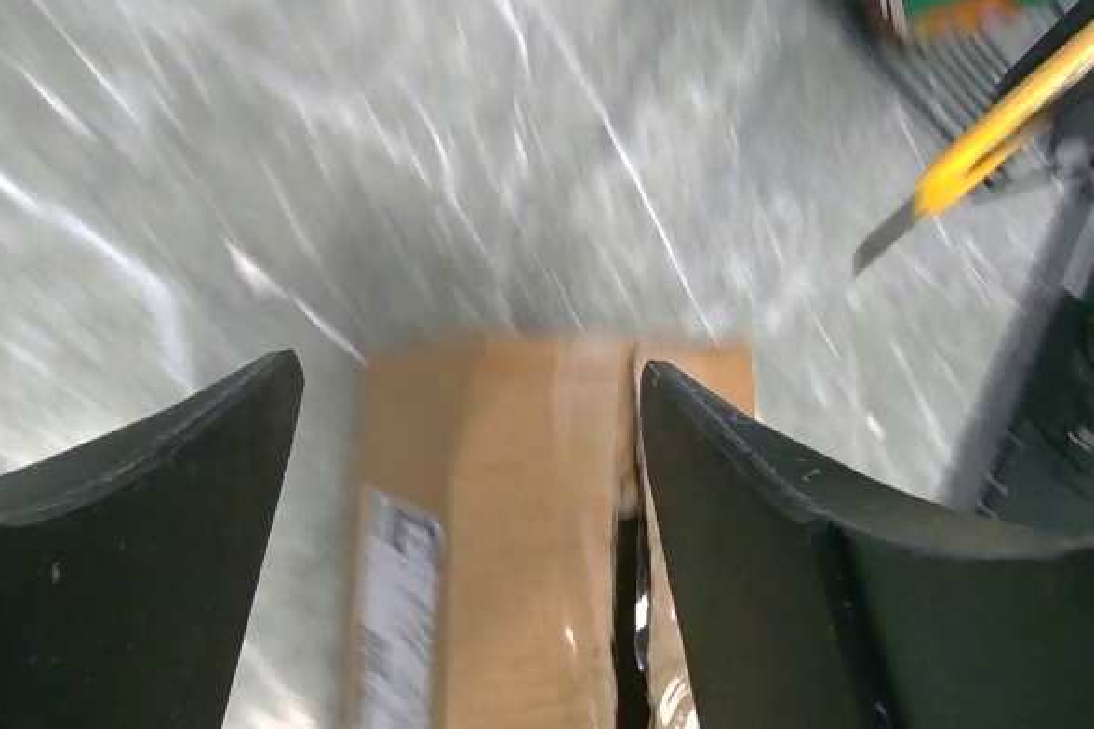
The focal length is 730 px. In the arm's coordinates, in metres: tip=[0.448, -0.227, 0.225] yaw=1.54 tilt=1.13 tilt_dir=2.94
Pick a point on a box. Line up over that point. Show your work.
Box: pixel (495, 482)
Spot straight below the gripper: (330, 412)
Error right in the image ≈ 0.031 m
Error up in the image ≈ -0.024 m
Image right, in the arm's axes = (cos(yaw), sin(yaw)) = (cos(1.54), sin(1.54)) = (0.031, 1.000)
Image up, in the arm's axes = (-sin(yaw), cos(yaw)) = (-1.000, 0.031)
Move = error right × image right + error up × image up = 0.031 × (0.031, 1.000) + (-0.024) × (-1.000, 0.031) = (0.025, 0.030) m
Target = tip + move = (0.448, -0.227) + (0.025, 0.030) = (0.473, -0.197) m
Distance to move = √(0.025² + 0.030²) = 0.039 m
Lined up to begin with (within 0.02 m)? 0.039 ≥ 0.02, so no
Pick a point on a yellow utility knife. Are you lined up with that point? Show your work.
Yellow utility knife: pixel (1001, 132)
Spot straight below the gripper: (330, 412)
Error right in the image ≈ 0.169 m
Error up in the image ≈ 0.081 m
Image right, in the arm's axes = (cos(yaw), sin(yaw)) = (cos(1.54), sin(1.54)) = (0.031, 1.000)
Image up, in the arm's axes = (-sin(yaw), cos(yaw)) = (-1.000, 0.031)
Move = error right × image right + error up × image up = 0.169 × (0.031, 1.000) + 0.081 × (-1.000, 0.031) = (-0.076, 0.172) m
Target = tip + move = (0.448, -0.227) + (-0.076, 0.172) = (0.372, -0.055) m
Distance to move = √((-0.076)² + 0.172²) = 0.188 m
Lined up (within 0.02 m)? 0.188 ≥ 0.02, so no
